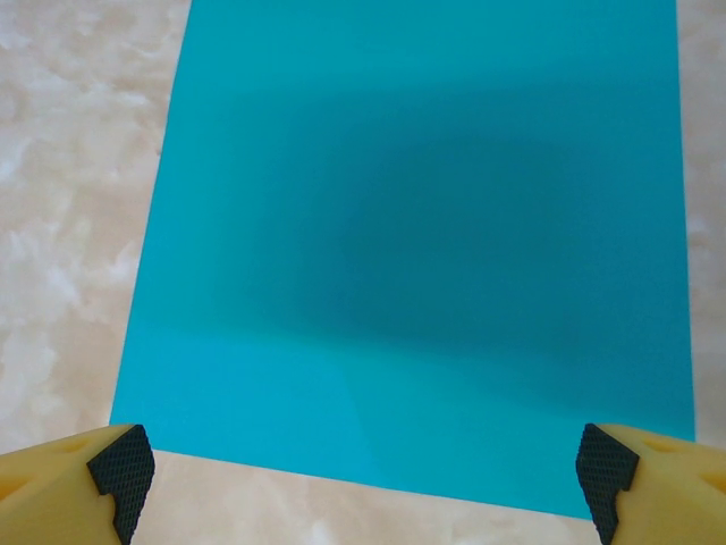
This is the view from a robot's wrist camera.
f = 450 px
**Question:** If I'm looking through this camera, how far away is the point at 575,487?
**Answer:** 13.1 centimetres

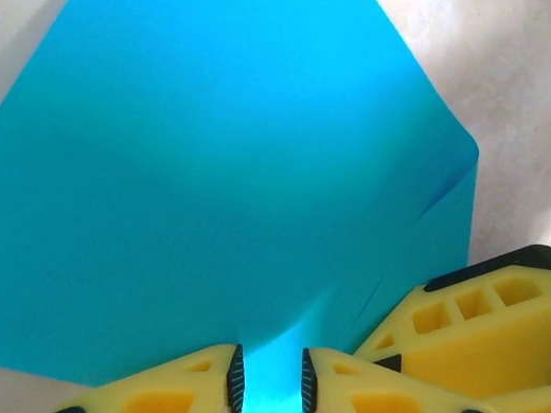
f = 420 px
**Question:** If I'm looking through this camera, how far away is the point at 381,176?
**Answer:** 10.5 centimetres

